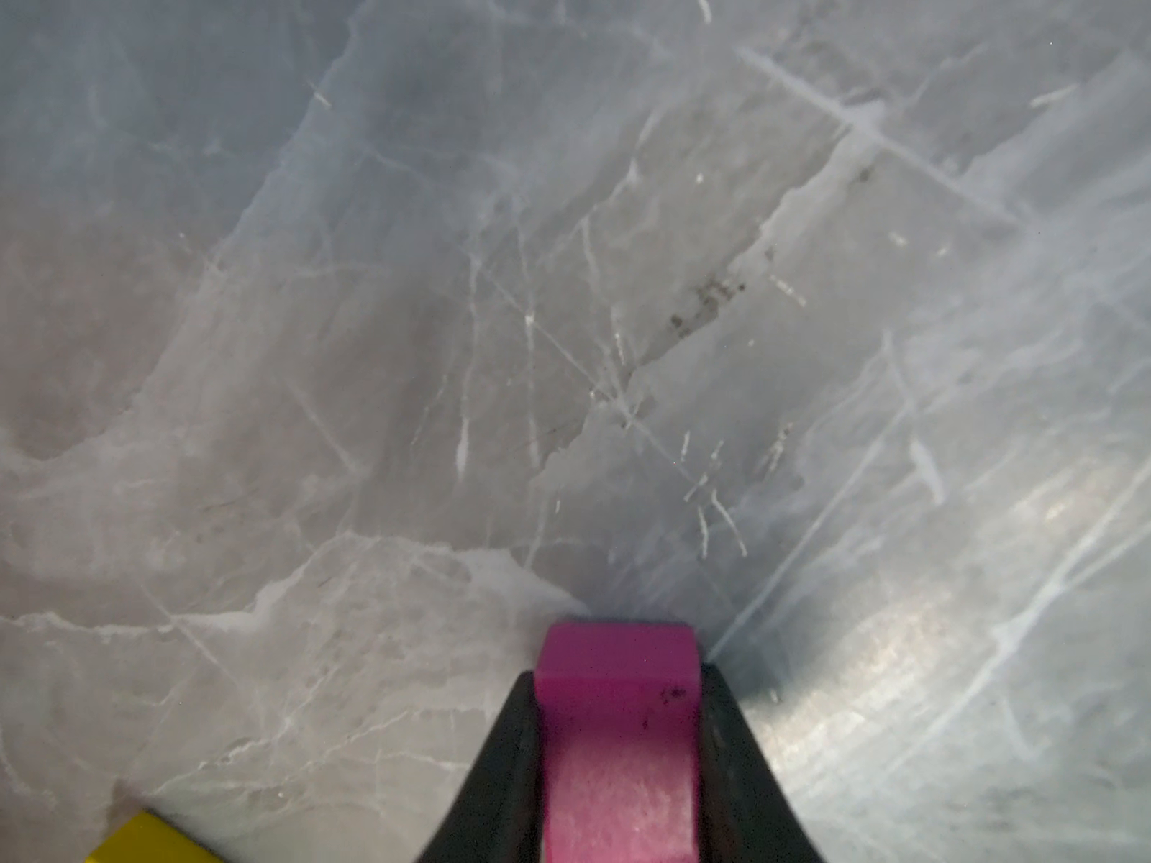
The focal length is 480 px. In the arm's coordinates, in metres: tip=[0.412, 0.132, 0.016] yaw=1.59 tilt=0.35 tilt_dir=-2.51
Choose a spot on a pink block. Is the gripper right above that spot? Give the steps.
Pink block: pixel (617, 675)
Spot straight below the gripper: (627, 697)
Error right in the image ≈ 0.000 m
Error up in the image ≈ 0.012 m
Image right, in the arm's axes = (cos(yaw), sin(yaw)) = (cos(1.59), sin(1.59)) = (-0.019, 1.000)
Image up, in the arm's axes = (-sin(yaw), cos(yaw)) = (-1.000, -0.019)
Move = error right · image right + error up · image up = 0.000 · (-0.019, 1.000) + 0.012 · (-1.000, -0.019) = (-0.012, 0.000) m
Target = tip + move = (0.412, 0.132) + (-0.012, 0.000) = (0.400, 0.132) m
Distance to move = √((-0.012)² + 0.000²) = 0.012 m
Lined up (within 0.02 m)? 0.012 < 0.02, so yes
